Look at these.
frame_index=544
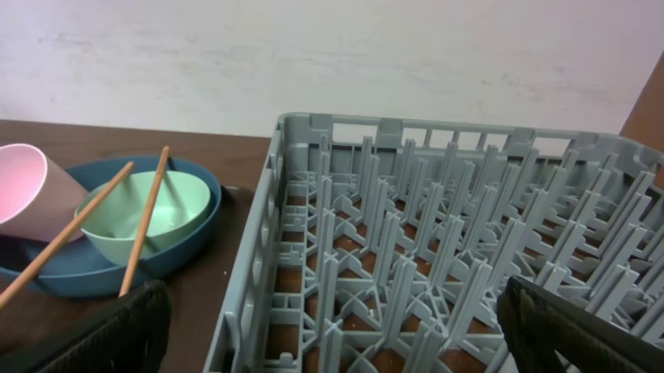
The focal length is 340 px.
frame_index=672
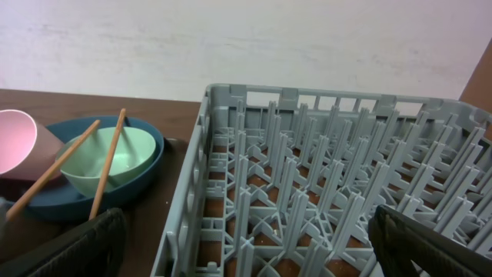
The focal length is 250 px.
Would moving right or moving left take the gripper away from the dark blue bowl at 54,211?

right

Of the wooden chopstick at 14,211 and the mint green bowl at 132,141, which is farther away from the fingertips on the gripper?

mint green bowl

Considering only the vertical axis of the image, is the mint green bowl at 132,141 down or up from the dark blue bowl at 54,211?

up

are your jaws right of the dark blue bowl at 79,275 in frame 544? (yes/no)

Yes.

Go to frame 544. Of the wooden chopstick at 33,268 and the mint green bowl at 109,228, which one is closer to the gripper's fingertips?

wooden chopstick

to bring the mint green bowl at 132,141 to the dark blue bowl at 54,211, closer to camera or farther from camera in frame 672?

closer

